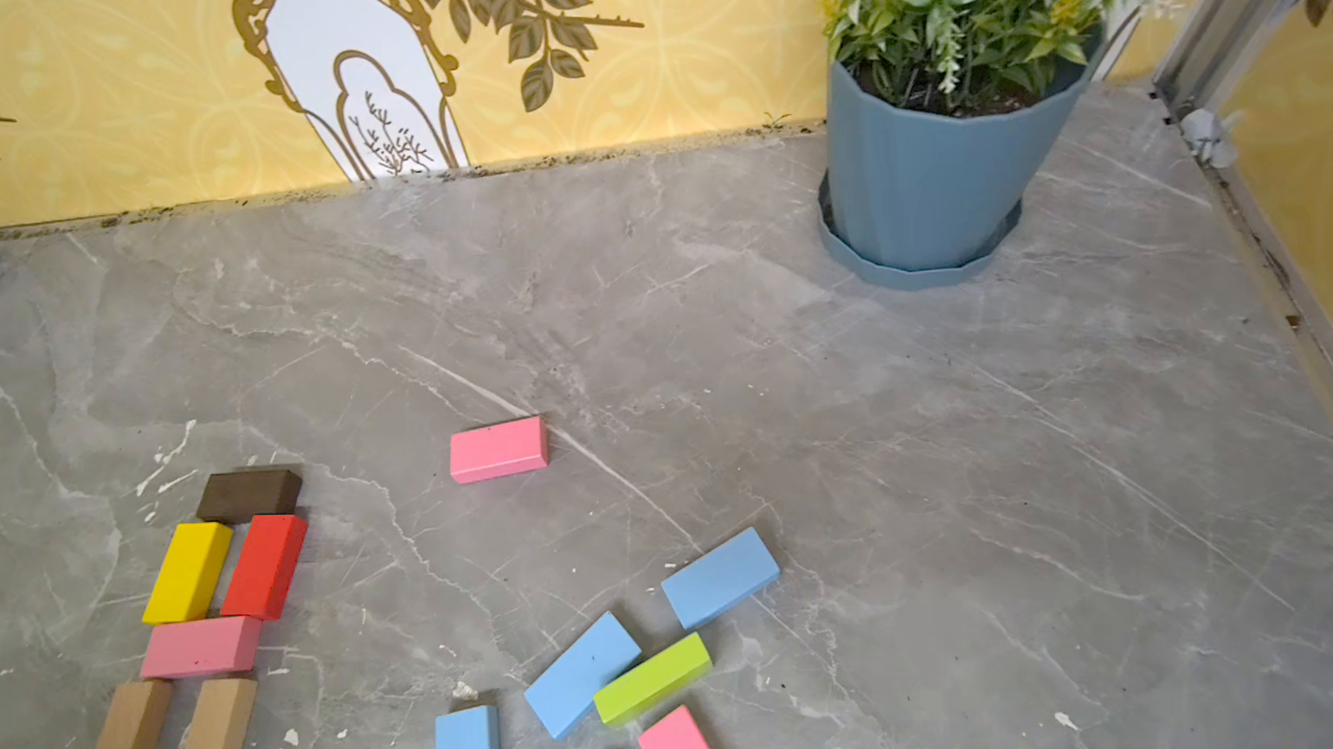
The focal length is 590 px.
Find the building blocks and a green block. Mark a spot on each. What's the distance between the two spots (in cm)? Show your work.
Building blocks: pixel (201, 648), depth ≈ 34.4 cm
Green block: pixel (651, 678), depth ≈ 29.7 cm
Gap across the image ≈ 26.6 cm
Depth gap = 34.4 - 29.7 = 4.7 cm
Straight-line distance = sqrt(gap across the image^2 + depth gap^2) = sqrt(26.6^2 + 4.7^2) = 27.0 cm
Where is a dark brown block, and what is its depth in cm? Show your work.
Pixel: (248, 492)
Edges: (199, 504), (301, 485)
Size in pixels = sqrt((301 - 199)^2 + (504 - 485)^2) = 104 px
Actual size ≈ 6.7 cm
Depth = focal length * actual size / size in pixels = 590 * 6.7 / 104 = 38.0 cm
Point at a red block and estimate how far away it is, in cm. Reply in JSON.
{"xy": [266, 566], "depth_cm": 36.0}
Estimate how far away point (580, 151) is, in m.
0.528
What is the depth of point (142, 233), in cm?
53.7
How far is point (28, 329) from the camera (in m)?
0.499
